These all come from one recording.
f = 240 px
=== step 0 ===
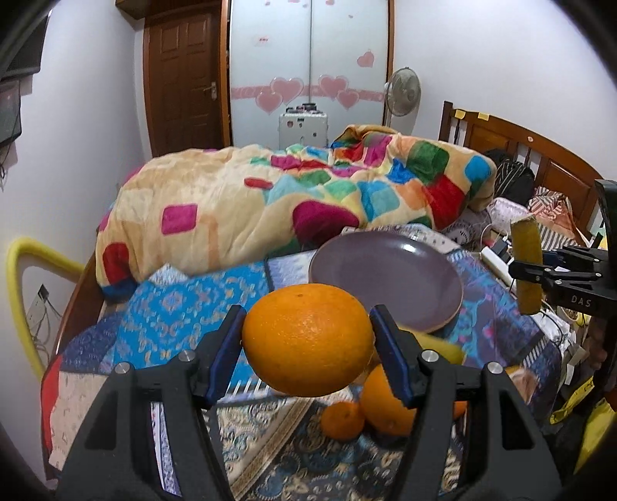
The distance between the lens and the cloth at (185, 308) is 25.3 cm.
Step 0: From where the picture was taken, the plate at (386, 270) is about 30.2 cm away.
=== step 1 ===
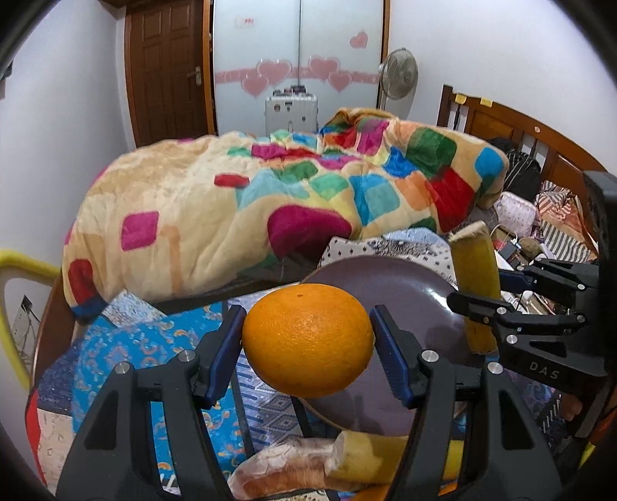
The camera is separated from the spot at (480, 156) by 46.0 cm.
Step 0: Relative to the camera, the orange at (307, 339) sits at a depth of 8.4 cm.
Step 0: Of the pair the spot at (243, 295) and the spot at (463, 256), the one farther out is the spot at (463, 256).
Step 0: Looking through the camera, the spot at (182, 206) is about 50.2 cm away.
